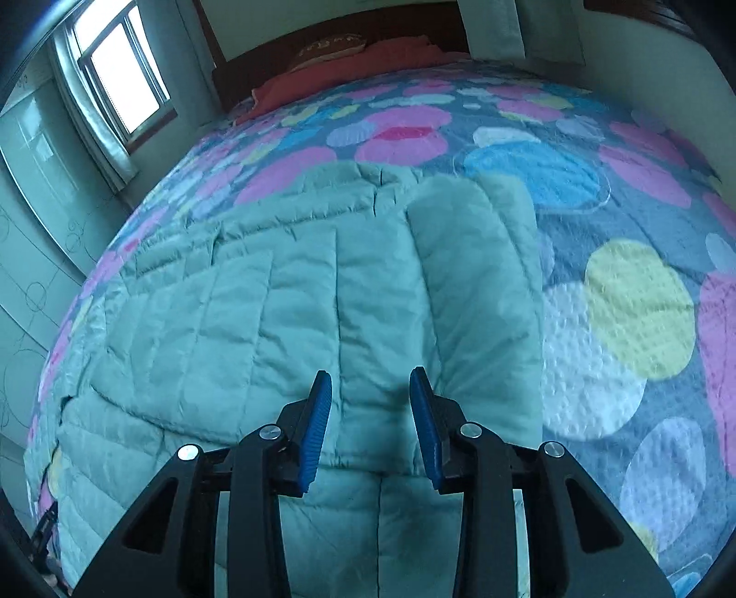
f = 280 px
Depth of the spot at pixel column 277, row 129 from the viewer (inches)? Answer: 22.4 in
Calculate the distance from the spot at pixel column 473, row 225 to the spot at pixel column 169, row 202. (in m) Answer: 0.688 m
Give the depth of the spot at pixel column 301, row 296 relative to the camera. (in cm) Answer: 18.1 cm
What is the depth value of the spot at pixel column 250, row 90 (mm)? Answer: 1141 mm
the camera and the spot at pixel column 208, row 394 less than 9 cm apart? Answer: no
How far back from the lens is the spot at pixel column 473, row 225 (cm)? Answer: 16.8 cm
